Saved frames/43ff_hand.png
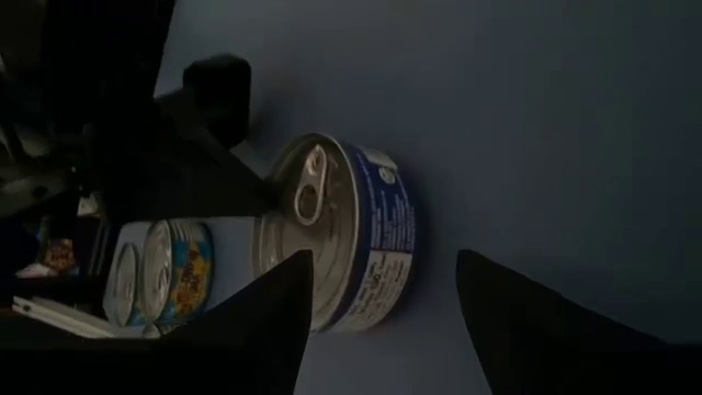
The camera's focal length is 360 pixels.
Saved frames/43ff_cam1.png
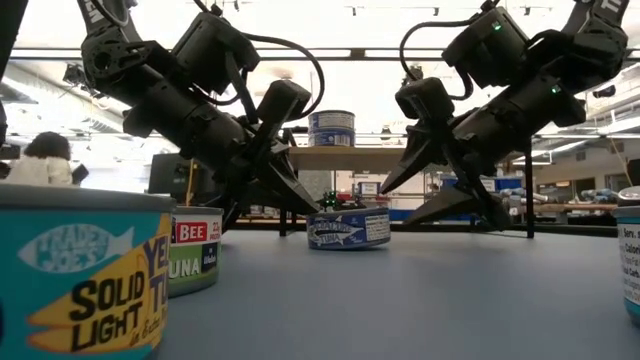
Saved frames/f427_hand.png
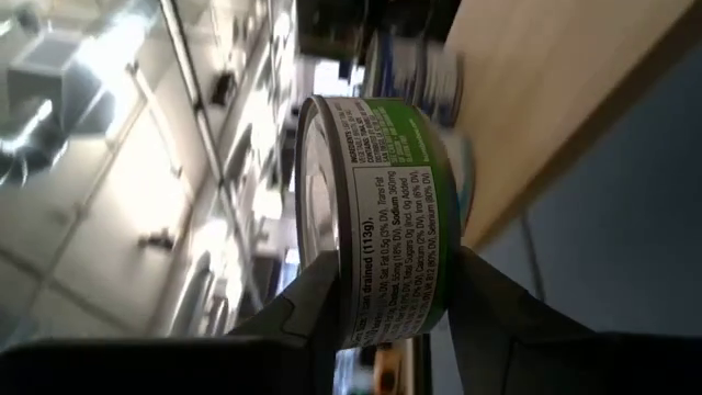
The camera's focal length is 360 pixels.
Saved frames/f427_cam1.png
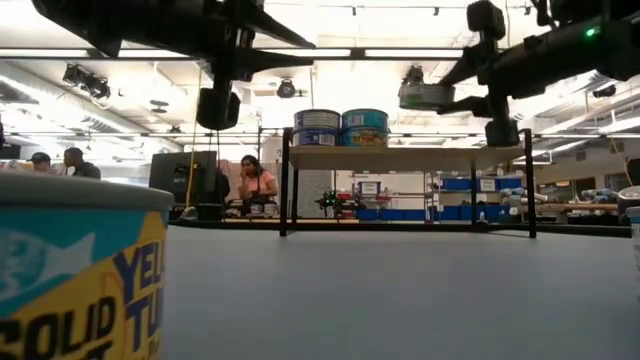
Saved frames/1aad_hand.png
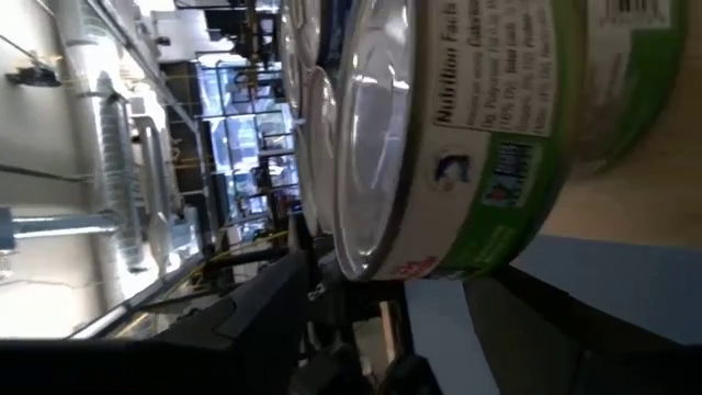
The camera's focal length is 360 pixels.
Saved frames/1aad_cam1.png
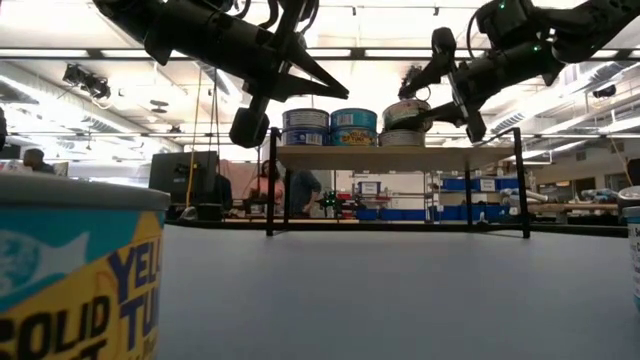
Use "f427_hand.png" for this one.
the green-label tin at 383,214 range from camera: 8.7 centimeters
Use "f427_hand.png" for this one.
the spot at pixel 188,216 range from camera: 419.9 centimeters
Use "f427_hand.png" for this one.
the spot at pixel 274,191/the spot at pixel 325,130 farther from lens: The spot at pixel 274,191
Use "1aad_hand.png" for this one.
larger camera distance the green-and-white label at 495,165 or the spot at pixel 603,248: The spot at pixel 603,248
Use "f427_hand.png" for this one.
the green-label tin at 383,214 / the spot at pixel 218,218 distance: 460.1 centimeters
